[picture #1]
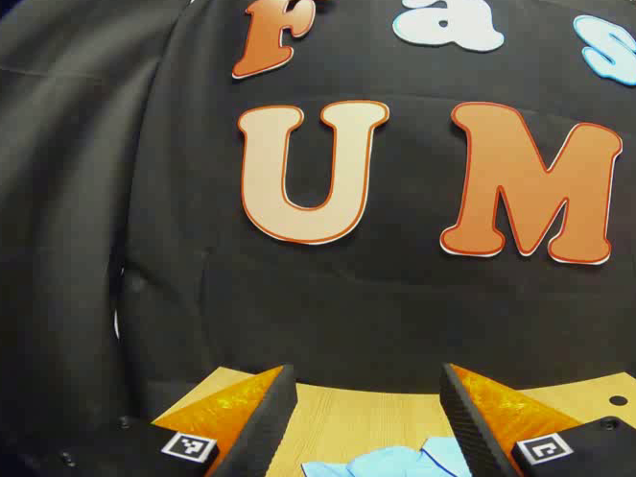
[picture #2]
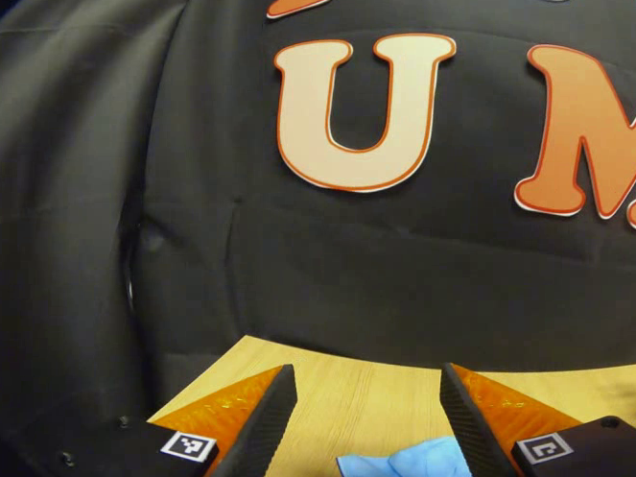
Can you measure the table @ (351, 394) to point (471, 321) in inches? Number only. 10.2
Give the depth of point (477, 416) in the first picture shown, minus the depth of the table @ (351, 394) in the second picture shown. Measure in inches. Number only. -15.3
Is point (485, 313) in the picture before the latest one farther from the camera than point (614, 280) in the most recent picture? yes
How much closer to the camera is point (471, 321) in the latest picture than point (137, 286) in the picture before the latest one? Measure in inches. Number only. 5.7
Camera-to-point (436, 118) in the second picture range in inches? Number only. 16.0
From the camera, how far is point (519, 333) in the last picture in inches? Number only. 17.4
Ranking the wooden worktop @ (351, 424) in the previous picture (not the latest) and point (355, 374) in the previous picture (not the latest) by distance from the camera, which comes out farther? point (355, 374) in the previous picture (not the latest)
